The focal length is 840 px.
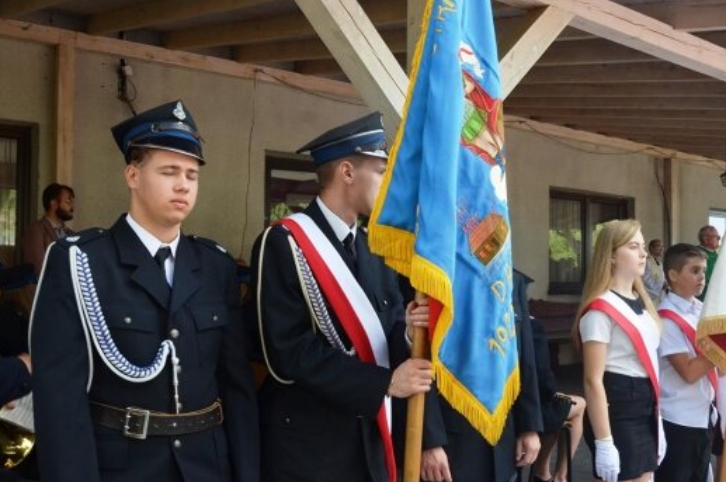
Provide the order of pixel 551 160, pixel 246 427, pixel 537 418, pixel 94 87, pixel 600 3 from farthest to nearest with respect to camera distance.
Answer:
pixel 551 160 > pixel 94 87 > pixel 600 3 > pixel 537 418 > pixel 246 427

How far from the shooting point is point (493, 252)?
253 cm

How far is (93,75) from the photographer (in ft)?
22.2

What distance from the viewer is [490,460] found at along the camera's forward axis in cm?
299

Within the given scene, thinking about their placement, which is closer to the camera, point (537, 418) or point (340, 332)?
point (340, 332)

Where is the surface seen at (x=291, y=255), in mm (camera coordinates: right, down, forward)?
(-206, 42, 2460)

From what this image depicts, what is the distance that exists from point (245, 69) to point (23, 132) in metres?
1.91

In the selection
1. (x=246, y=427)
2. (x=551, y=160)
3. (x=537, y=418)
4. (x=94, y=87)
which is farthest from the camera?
(x=551, y=160)

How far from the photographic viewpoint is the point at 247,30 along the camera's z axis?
6.42 m

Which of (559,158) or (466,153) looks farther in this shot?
(559,158)

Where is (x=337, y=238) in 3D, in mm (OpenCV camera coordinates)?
(-75, -8, 2557)

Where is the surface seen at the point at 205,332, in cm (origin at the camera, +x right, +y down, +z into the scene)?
(-43, 25, 231)

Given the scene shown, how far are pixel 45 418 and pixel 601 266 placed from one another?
2.37 meters

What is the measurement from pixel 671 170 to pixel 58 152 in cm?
929

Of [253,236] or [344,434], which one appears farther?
[253,236]

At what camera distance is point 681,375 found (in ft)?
12.7

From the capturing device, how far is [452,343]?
242 centimetres

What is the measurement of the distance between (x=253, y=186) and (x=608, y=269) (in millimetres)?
4615

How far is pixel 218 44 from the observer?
22.1ft

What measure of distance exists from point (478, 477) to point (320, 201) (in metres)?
1.17

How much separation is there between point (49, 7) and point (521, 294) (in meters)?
4.25

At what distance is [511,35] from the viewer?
5089 mm

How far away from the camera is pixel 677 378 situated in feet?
12.8
